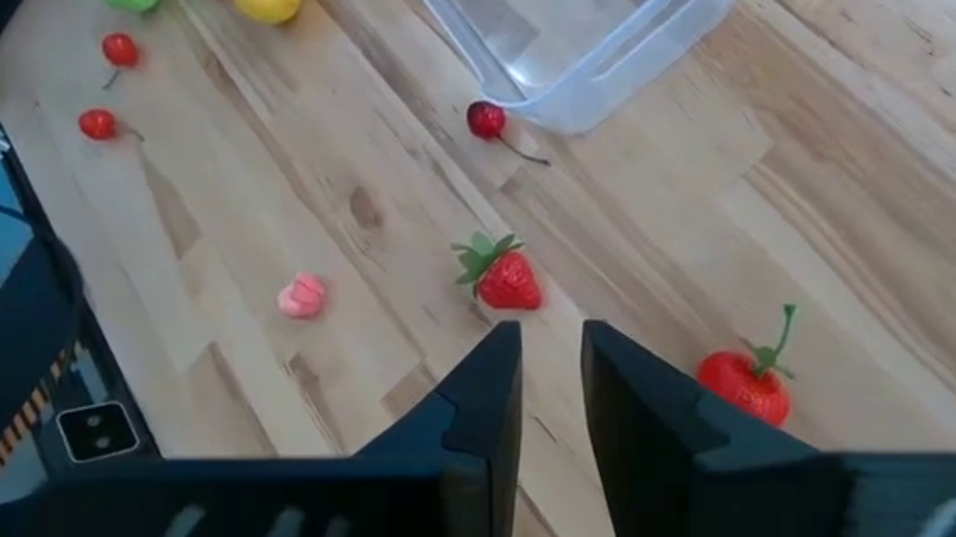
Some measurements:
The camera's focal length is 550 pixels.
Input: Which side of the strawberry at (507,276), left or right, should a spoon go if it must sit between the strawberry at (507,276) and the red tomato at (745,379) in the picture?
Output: right
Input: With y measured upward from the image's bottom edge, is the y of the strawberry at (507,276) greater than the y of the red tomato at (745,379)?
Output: yes
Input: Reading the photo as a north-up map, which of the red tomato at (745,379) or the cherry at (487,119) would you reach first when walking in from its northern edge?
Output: the cherry
